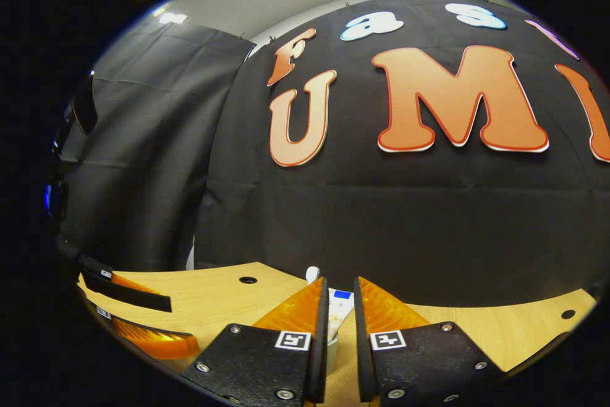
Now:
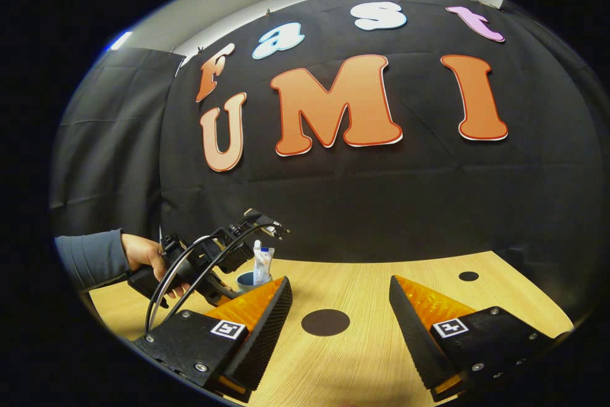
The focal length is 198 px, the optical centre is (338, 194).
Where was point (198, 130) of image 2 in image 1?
[266, 116]
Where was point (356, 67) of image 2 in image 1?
[480, 56]
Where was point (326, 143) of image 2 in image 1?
[455, 139]
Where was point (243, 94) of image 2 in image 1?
[332, 72]
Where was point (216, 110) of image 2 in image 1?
[293, 92]
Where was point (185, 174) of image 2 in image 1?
[240, 165]
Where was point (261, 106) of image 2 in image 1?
[357, 87]
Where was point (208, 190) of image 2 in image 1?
[266, 189]
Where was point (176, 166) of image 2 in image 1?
[230, 155]
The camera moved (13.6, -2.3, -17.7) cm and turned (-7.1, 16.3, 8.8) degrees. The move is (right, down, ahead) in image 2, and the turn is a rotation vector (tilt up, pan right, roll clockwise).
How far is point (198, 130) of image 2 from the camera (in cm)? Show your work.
In image 1: (266, 116)
Lens distortion: too large to triangulate
Depth by eye ≈ 68.1 cm
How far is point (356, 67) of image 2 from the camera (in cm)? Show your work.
In image 1: (480, 56)
Lens distortion: too large to triangulate
Depth by eye ≈ 43.6 cm
